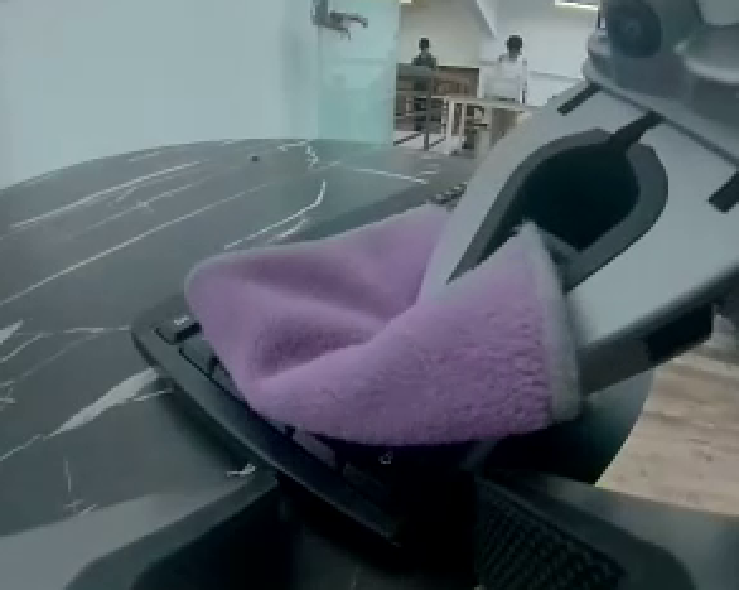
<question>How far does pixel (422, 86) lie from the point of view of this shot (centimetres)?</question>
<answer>361.4</answer>
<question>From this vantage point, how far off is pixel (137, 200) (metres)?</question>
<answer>0.362</answer>
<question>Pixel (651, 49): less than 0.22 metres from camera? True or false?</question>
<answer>True</answer>
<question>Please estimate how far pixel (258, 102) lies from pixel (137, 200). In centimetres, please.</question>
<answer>72.1</answer>
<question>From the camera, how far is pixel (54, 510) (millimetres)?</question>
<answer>92</answer>
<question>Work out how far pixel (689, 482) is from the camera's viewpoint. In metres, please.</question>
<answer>0.796</answer>
